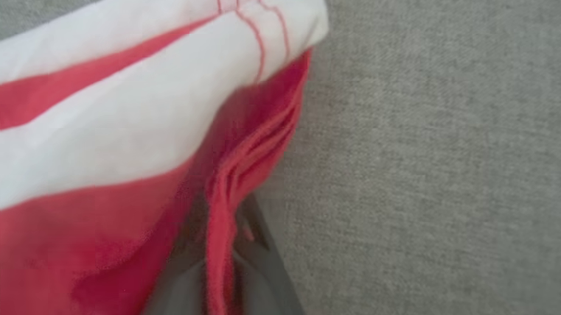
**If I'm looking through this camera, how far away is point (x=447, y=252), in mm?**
I'd estimate 100 millimeters.

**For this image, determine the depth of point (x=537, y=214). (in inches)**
The depth is 4.1 inches.

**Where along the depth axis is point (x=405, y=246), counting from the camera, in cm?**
Around 10.0 centimeters.

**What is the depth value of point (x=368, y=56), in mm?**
Somewhere near 110 millimeters.

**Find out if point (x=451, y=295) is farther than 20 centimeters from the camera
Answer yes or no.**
no

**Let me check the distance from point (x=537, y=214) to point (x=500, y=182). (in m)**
They're about 0.013 meters apart.

